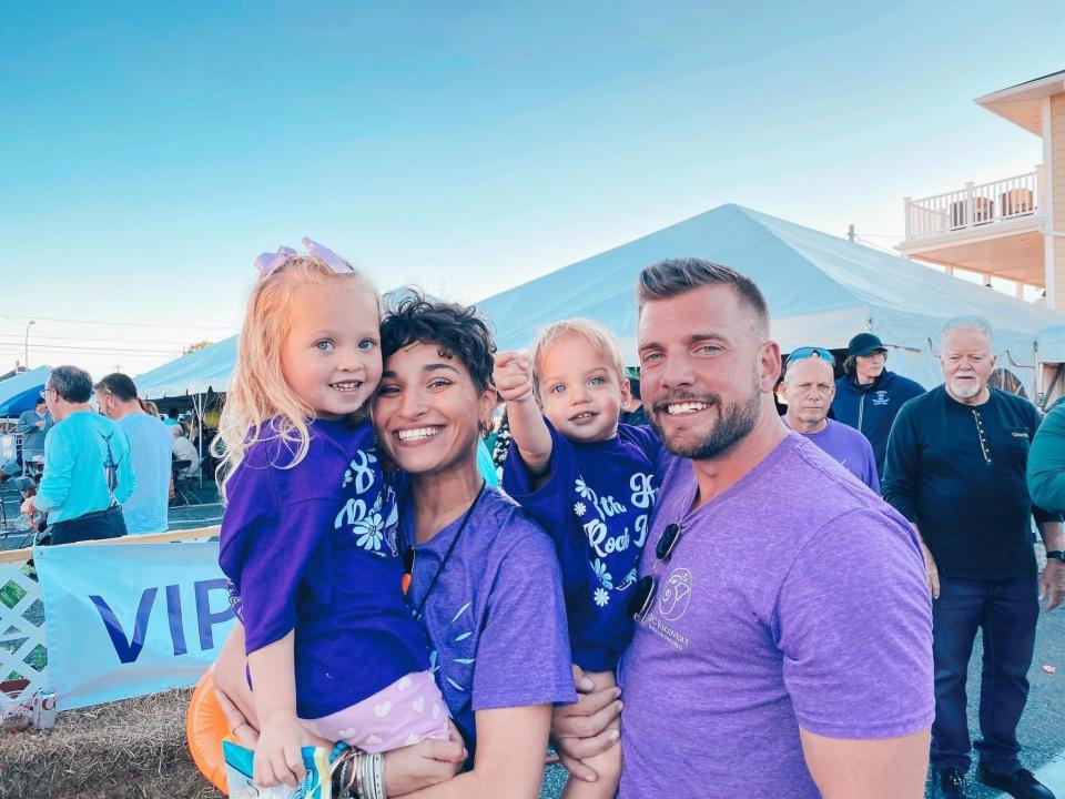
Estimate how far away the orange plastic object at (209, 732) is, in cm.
184.8
